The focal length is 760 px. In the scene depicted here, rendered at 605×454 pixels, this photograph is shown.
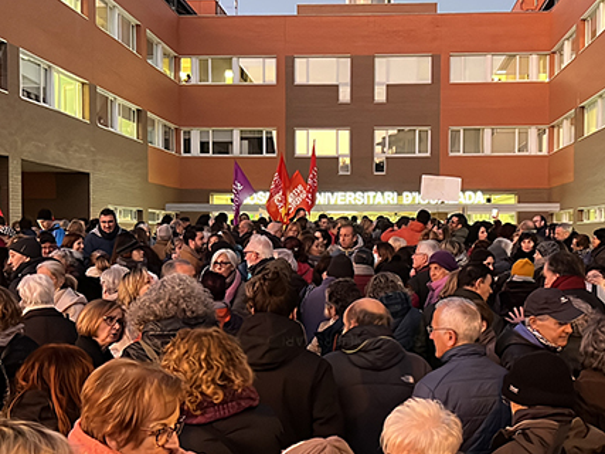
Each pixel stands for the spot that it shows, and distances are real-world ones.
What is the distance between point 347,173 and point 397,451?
111ft

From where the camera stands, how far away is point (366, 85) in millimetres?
36212

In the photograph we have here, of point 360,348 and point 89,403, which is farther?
point 360,348

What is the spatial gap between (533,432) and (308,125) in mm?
33695

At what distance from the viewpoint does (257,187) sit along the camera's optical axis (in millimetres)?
36414

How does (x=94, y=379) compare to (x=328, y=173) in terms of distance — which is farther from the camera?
(x=328, y=173)

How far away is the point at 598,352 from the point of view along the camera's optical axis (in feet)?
12.7

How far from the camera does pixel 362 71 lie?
36.1 m

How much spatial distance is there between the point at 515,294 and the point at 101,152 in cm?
2280

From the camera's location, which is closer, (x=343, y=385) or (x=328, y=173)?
(x=343, y=385)

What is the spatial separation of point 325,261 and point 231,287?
5.75 ft

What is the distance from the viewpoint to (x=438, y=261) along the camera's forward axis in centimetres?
787

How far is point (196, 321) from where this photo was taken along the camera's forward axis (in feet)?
14.8

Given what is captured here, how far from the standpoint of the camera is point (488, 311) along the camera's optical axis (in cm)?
538

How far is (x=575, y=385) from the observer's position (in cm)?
393

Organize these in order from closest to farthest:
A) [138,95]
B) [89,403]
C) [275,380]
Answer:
[89,403] → [275,380] → [138,95]

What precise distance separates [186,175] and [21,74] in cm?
1485

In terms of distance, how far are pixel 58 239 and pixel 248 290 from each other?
10606mm

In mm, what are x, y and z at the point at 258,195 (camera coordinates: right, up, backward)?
(-2026, 1475, -35642)

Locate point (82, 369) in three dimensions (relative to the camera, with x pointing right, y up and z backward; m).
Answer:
(-1.06, -0.69, -3.73)

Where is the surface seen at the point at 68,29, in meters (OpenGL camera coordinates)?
(-7.46, 6.31, -25.08)

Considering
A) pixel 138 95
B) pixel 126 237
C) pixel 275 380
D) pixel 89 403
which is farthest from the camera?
pixel 138 95

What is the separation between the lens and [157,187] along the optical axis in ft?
113
